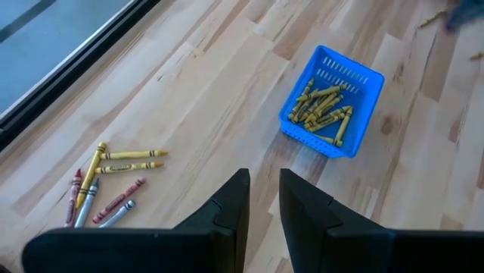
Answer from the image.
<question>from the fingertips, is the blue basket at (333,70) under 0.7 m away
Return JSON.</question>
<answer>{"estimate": true}</answer>
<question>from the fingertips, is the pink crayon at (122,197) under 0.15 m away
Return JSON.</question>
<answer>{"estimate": false}</answer>
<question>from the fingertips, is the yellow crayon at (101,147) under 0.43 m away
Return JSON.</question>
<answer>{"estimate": true}</answer>
